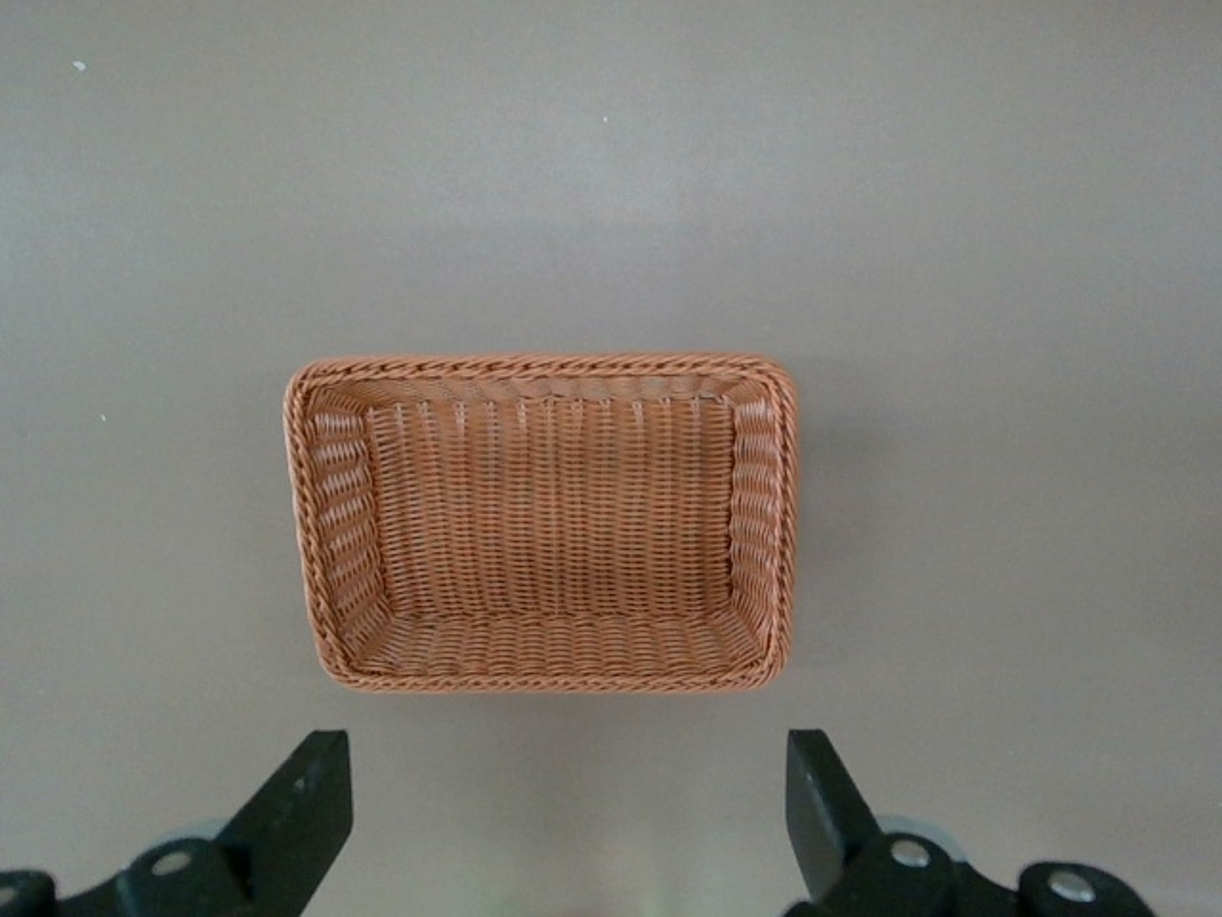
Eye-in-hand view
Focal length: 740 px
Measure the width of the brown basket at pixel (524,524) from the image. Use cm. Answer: 24 centimetres
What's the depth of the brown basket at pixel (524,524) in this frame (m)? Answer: 0.56 metres
